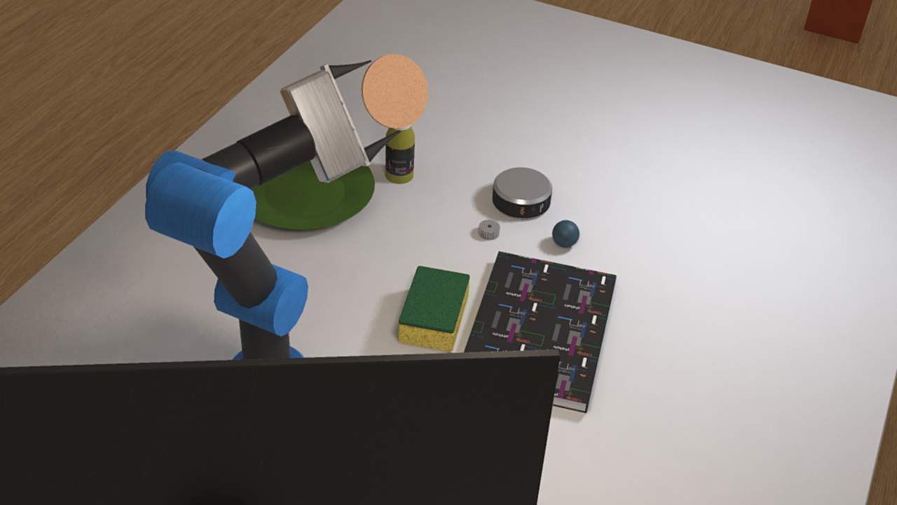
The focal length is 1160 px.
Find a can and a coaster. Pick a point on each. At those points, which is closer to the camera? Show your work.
Can: pixel (522, 193), depth ≈ 164.7 cm
Coaster: pixel (394, 91), depth ≈ 142.6 cm
Compare the depths: 142.6 < 164.7
Answer: coaster
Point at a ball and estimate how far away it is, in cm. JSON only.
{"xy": [565, 233], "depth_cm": 158.9}
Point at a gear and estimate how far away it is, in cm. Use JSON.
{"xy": [489, 229], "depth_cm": 161.6}
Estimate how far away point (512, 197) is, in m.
1.638
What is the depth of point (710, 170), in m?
1.768
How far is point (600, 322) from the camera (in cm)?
148.2
